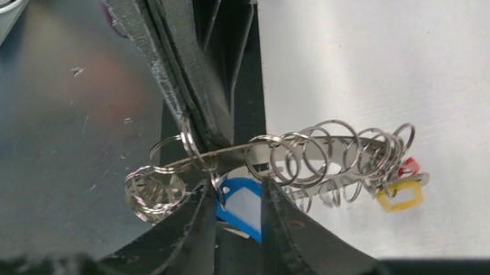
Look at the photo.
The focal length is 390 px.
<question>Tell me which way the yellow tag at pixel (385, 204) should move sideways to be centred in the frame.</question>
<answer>left</answer>
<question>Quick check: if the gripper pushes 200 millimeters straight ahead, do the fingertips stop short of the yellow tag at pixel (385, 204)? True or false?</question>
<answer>false</answer>
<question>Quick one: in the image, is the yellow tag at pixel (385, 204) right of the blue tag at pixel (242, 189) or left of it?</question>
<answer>right</answer>
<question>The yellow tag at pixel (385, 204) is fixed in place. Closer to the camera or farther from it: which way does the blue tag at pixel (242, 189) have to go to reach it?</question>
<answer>farther</answer>
